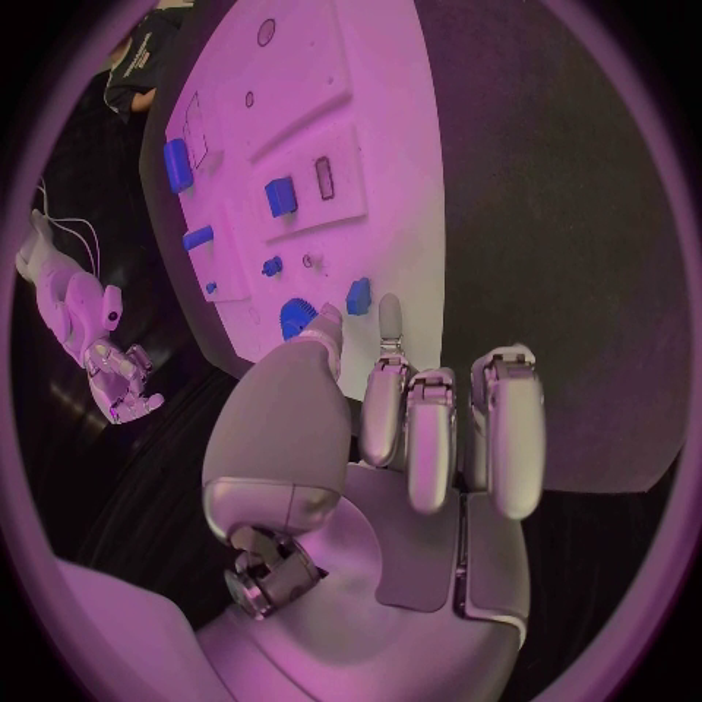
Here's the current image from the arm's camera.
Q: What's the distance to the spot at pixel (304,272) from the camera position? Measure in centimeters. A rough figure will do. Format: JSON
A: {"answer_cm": 18}
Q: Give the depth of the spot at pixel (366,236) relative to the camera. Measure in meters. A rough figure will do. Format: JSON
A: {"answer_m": 0.14}
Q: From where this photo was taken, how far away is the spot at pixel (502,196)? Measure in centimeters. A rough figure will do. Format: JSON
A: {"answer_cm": 8}
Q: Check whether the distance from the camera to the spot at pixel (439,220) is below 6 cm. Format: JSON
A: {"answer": false}
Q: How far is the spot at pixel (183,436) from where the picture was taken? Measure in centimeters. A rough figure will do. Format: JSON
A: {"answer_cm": 57}
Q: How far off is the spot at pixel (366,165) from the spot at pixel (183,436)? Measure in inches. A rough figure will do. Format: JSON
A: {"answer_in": 35}
